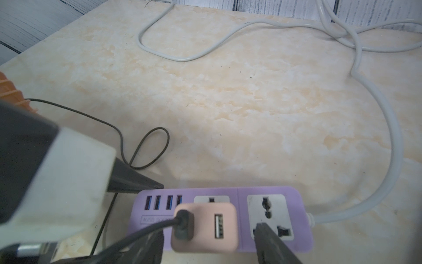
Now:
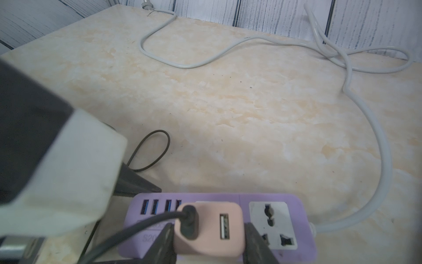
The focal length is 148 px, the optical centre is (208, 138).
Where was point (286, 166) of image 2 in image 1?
[285, 159]
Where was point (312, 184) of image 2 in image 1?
[311, 176]
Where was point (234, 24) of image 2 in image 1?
[234, 8]
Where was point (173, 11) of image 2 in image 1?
[170, 0]
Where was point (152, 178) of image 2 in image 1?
[154, 174]
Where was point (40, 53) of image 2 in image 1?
[45, 56]
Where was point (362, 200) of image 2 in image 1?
[365, 191]
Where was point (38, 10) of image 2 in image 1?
[39, 11]
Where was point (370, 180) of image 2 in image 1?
[374, 170]
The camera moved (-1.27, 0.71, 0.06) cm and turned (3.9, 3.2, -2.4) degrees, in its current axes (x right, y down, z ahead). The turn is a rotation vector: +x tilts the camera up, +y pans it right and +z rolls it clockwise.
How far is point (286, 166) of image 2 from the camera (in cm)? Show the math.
Same point in image 1: (285, 159)
Lens distortion: small
Without the rotation = (285, 159) rotated by (-3.9, -3.2, 2.4) degrees = (275, 172)
Shift in x = 275 - 286 = -11 px
Pixels from centre = 275 - 208 = 67 px
Depth = (focal length · move right - pixels from centre · move ahead) / shift = (148 · (-1.27) - 67 · 0.06) / (-11) = (-187.96 - 4.02) / (-11) = -191.98 / (-11) = 17.5 cm
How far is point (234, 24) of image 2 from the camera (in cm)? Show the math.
Same point in image 1: (234, 8)
Lens distortion: small, but non-square pixels can throw off triangulation
Estimated depth ≈ 39.4 cm
